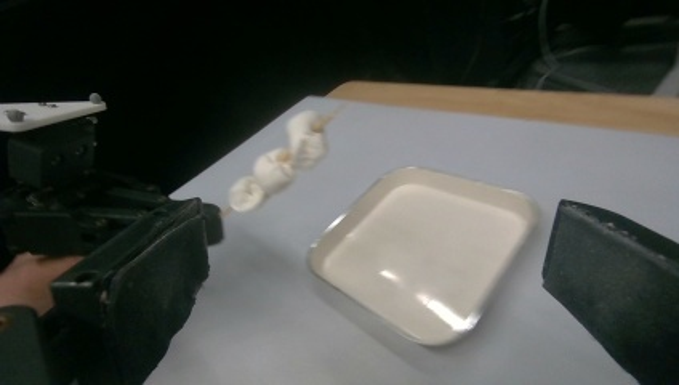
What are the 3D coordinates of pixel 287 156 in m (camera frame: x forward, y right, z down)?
(0.190, -0.028, -0.019)

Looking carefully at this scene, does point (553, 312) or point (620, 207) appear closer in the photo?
point (553, 312)

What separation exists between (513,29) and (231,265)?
162.8 cm

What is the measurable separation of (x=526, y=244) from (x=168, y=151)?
1.058m

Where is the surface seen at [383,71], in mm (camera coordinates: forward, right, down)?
(1588, 204, -551)

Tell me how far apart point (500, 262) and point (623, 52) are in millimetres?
1817

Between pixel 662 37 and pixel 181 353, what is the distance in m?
1.991

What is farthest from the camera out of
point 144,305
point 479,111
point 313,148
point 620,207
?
point 479,111

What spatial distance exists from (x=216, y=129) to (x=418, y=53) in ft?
3.118

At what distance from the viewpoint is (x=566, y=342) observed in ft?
0.667

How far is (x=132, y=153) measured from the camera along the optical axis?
1.003 meters

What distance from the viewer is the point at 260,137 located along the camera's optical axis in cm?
58.8

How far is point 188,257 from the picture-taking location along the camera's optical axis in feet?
0.251

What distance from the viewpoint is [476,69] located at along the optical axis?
5.003 ft

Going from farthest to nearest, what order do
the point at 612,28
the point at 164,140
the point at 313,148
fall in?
1. the point at 612,28
2. the point at 164,140
3. the point at 313,148

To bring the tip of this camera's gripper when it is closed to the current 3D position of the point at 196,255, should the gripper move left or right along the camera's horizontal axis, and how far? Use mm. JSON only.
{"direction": "left", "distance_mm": 42}

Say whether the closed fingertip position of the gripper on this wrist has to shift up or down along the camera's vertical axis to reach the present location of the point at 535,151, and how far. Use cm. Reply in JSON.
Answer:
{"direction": "up", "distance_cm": 4.6}

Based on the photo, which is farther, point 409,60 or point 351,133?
point 409,60

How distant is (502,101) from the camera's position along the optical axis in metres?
0.453

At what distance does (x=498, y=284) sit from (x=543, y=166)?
14.4 centimetres

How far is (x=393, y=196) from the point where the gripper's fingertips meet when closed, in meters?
0.246

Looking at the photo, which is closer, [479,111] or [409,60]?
[479,111]

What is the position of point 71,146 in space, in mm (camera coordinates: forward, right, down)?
(213, -165, -28)

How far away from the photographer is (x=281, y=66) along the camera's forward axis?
1236mm

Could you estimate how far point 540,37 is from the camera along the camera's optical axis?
1.625 meters

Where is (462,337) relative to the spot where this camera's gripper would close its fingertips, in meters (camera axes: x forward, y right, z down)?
(0.114, 0.071, 0.088)

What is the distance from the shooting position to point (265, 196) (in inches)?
7.86
